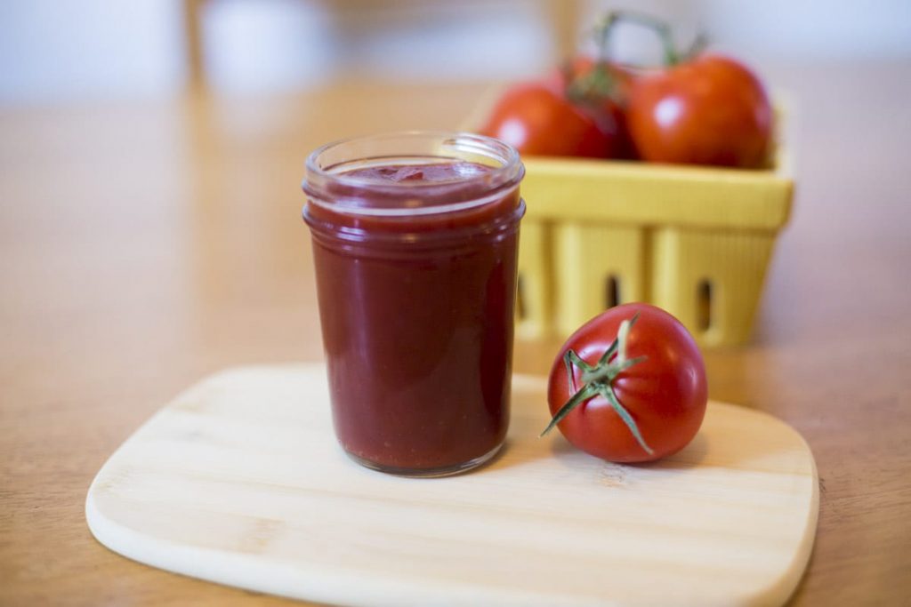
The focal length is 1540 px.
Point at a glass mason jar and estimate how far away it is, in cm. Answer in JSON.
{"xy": [415, 296], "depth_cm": 46.8}
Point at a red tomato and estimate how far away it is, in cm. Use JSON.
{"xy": [632, 385], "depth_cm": 48.0}
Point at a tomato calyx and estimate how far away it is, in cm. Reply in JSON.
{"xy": [602, 381], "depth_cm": 48.4}
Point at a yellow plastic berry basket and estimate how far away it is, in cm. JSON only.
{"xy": [648, 243], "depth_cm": 60.0}
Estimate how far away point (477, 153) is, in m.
0.50
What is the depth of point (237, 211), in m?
0.78
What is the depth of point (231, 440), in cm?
51.5
